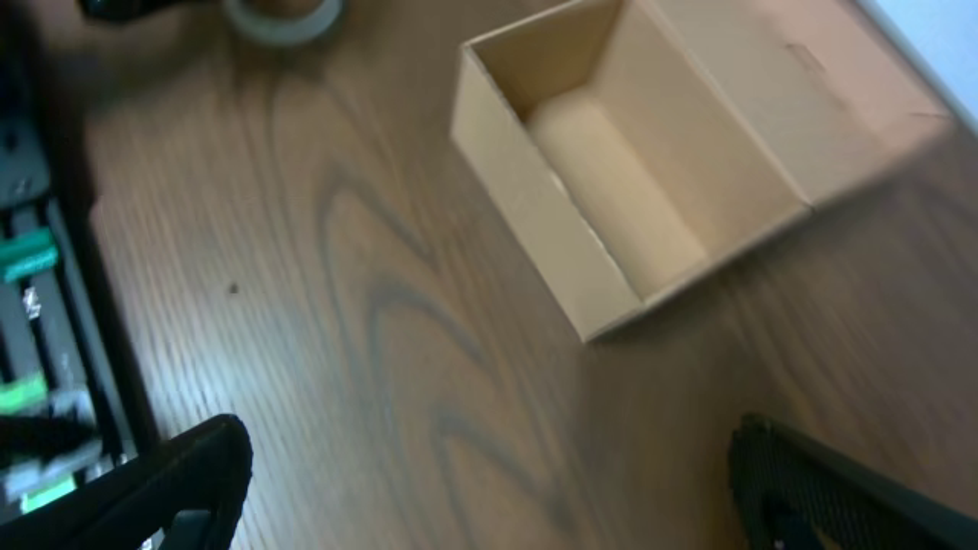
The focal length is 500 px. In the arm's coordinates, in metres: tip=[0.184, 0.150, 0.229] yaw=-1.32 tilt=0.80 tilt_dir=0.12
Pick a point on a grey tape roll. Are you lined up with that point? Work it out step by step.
Grey tape roll: pixel (272, 31)
Spot straight below the gripper: (435, 459)
Offset right in the image ≈ -0.143 m
Offset up in the image ≈ 0.319 m
Image right, in the arm's axes = (cos(yaw), sin(yaw)) = (cos(-1.32), sin(-1.32)) = (0.248, -0.969)
Image up, in the arm's axes = (-sin(yaw), cos(yaw)) = (0.969, 0.248)
Move = offset right * image right + offset up * image up = -0.143 * (0.248, -0.969) + 0.319 * (0.969, 0.248) = (0.274, 0.218) m
New position = tip + move = (0.184, 0.150) + (0.274, 0.218) = (0.458, 0.368) m
Length of the move = sqrt(0.274^2 + 0.218^2) = 0.350 m
Lined up (within 0.02 m)? 0.350 >= 0.02, so no
